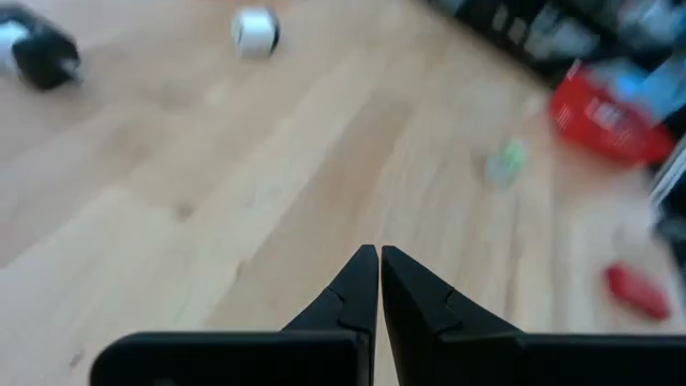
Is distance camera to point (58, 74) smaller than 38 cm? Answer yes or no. yes
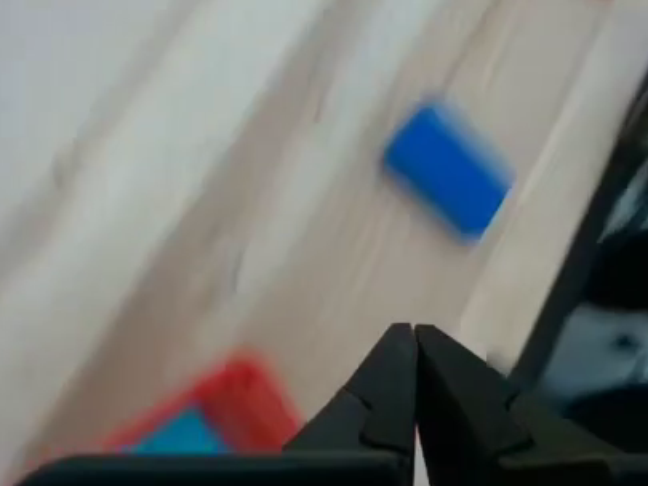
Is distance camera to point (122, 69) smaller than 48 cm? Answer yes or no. yes
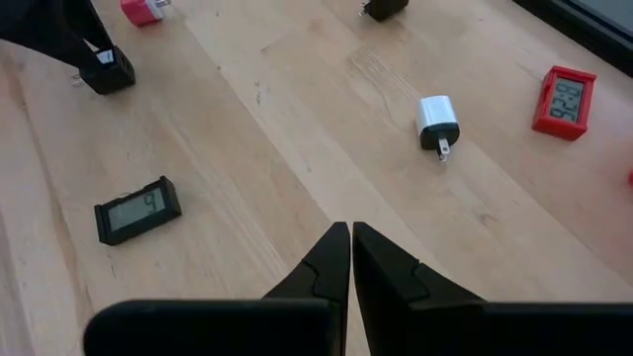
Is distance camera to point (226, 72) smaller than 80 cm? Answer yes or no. yes
